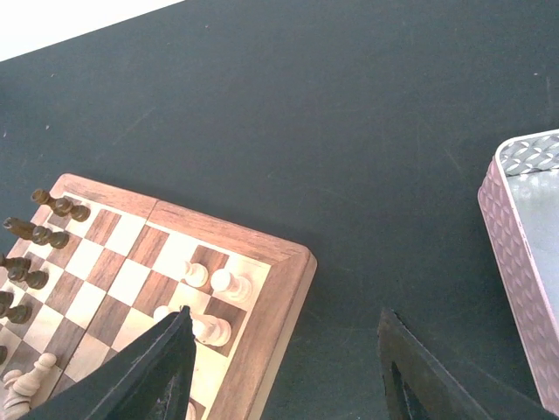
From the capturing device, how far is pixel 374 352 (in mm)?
211

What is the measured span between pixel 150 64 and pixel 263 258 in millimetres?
335

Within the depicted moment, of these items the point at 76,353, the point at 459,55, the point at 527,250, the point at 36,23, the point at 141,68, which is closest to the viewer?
the point at 527,250

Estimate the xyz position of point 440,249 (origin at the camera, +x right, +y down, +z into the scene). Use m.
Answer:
(0.108, 0.025, 0.224)

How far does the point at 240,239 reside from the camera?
0.813ft

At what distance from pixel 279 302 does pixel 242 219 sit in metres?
0.089

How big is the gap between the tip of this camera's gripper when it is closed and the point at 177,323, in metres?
0.030

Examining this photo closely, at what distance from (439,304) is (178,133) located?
287 millimetres

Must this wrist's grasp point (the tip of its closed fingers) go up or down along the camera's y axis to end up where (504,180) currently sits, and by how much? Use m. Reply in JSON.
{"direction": "up", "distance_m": 0.049}

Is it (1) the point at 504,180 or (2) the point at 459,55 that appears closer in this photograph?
(1) the point at 504,180

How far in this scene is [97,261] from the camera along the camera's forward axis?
284mm

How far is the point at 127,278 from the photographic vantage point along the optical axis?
0.266 m

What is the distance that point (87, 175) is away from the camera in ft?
1.243

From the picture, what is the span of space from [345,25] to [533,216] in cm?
25.3

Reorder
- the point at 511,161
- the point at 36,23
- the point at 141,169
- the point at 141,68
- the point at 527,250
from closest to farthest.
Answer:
1. the point at 527,250
2. the point at 511,161
3. the point at 141,169
4. the point at 141,68
5. the point at 36,23

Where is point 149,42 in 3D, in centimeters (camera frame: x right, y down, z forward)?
(-17.2, -23.0, 46.2)

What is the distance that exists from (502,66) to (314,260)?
0.709 ft

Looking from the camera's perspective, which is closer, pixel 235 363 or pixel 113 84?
pixel 235 363

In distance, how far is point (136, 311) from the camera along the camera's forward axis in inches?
9.85

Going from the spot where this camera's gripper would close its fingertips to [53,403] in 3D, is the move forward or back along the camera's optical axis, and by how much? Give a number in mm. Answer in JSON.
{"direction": "back", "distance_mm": 43}

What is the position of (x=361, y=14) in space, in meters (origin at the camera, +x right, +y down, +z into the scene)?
(0.087, -0.201, 0.348)

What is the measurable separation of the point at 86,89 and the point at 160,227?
30.6 centimetres

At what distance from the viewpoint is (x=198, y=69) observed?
396 millimetres

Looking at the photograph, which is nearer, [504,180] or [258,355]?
[504,180]

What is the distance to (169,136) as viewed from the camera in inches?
14.23

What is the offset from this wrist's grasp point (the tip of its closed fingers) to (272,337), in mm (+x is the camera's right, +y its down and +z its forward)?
(-5, 45, 115)

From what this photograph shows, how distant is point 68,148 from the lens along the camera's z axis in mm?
414
